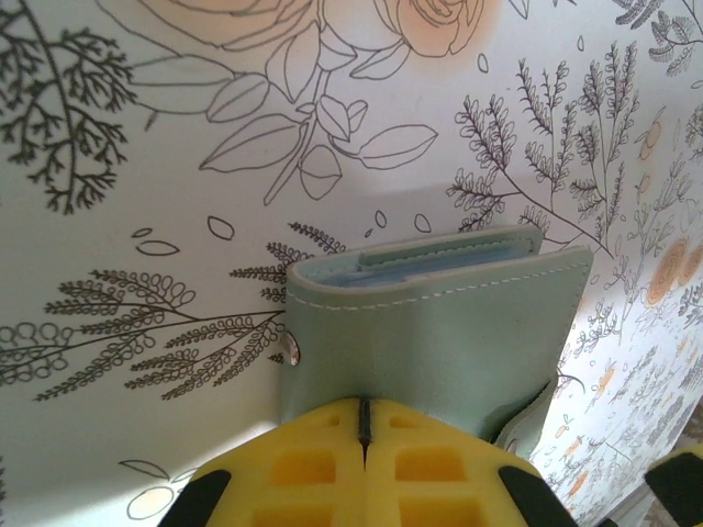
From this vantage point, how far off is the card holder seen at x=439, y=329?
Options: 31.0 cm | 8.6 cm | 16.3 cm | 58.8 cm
8.6 cm
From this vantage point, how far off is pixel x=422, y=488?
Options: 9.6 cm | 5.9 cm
5.9 cm
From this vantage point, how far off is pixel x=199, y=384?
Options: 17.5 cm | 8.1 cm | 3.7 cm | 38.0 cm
8.1 cm
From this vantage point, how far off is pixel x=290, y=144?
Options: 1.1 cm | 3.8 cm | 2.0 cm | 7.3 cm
7.3 cm
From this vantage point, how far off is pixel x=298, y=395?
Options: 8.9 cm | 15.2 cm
8.9 cm
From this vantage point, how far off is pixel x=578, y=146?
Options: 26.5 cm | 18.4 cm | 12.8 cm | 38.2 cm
12.8 cm
